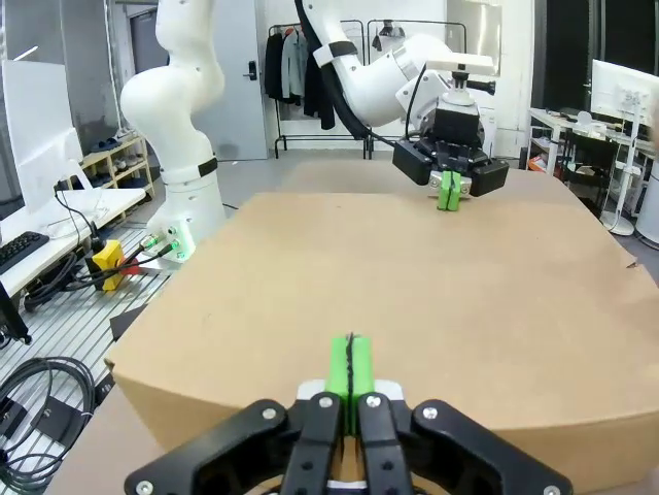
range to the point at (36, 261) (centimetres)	64.9
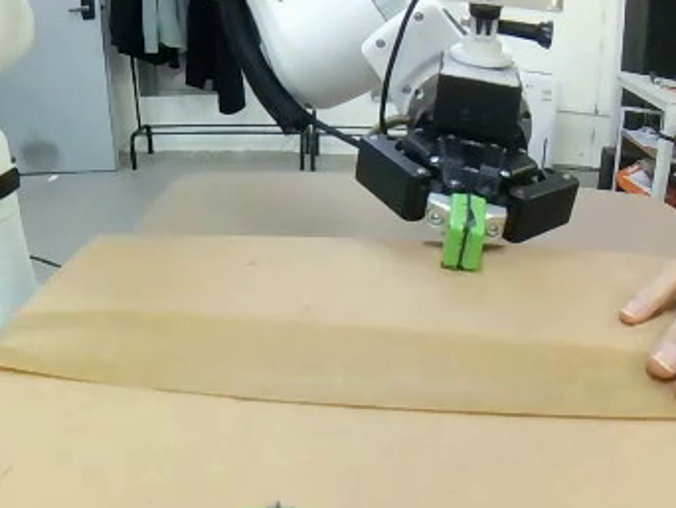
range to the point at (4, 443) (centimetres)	19.4
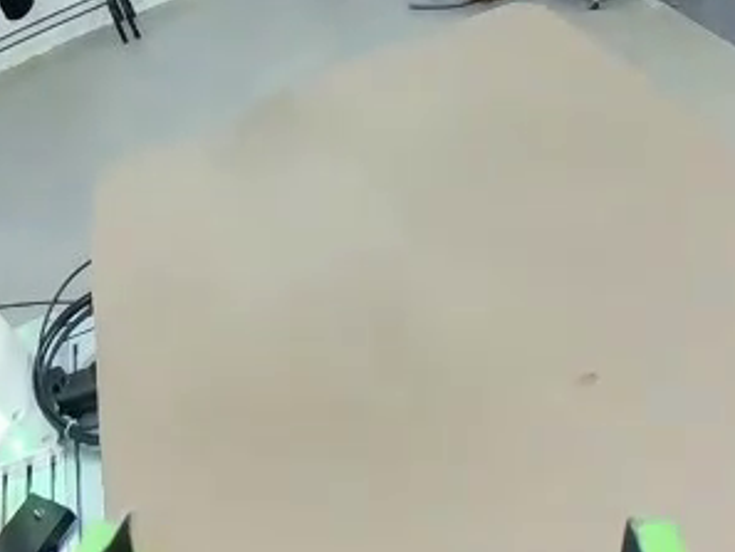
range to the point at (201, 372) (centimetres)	70.0
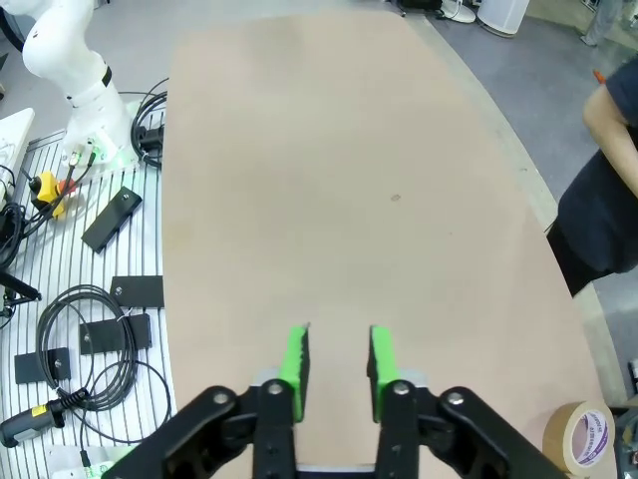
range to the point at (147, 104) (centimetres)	75.4
